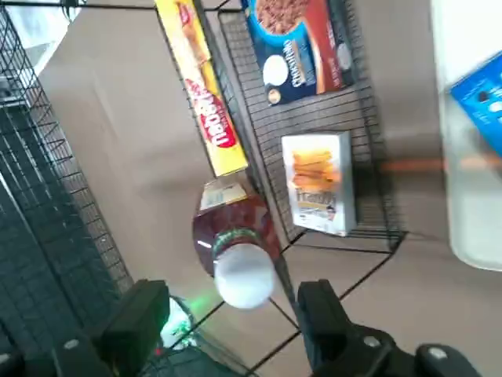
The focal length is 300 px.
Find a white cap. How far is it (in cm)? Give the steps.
Location: (245, 276)
Edges: (230, 248), (259, 305)
Size in pixels = sqrt((259 - 230)^2 + (305 - 248)^2) = 64 px
Real size ≈ 4.3 cm
Depth = focal length * real size / size in pixels = 300 * 4.3 / 64 = 20.2 cm
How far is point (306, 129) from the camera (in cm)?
49.9
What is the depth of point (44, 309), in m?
1.51
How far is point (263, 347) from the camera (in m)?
0.87
